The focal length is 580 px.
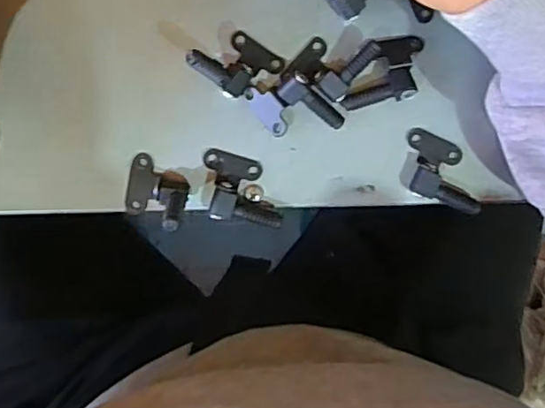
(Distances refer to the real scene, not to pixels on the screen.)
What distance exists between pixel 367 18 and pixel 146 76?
11.4 centimetres

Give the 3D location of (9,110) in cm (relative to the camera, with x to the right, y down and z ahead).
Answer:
(-12.7, -4.7, 28.1)

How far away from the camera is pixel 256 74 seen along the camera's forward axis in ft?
0.921

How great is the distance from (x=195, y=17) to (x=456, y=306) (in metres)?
0.323

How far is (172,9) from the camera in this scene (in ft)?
0.910

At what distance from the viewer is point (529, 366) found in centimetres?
106.2

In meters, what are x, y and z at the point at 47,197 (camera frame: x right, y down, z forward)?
(-0.109, -0.006, 0.290)

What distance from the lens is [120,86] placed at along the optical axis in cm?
28.3

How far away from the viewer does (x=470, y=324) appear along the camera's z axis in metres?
0.482

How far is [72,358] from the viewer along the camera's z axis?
1.478ft

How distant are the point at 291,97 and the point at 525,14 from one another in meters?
0.111

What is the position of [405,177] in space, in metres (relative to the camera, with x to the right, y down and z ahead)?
(0.067, -0.016, 0.293)

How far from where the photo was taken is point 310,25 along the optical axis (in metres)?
0.279

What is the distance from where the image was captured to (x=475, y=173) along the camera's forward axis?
0.968ft

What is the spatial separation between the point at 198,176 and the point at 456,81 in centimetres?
13.8

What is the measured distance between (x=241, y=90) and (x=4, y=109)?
11.4 centimetres

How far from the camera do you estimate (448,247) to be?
48.2cm

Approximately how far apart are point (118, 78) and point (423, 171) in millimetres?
158
